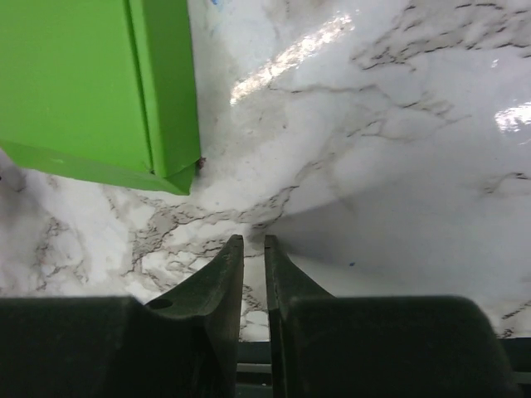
the green box at <98, 107> side relative to gripper (left/right) - Left.
TCP approach distance the green box at <98, 107> - 31 mm.
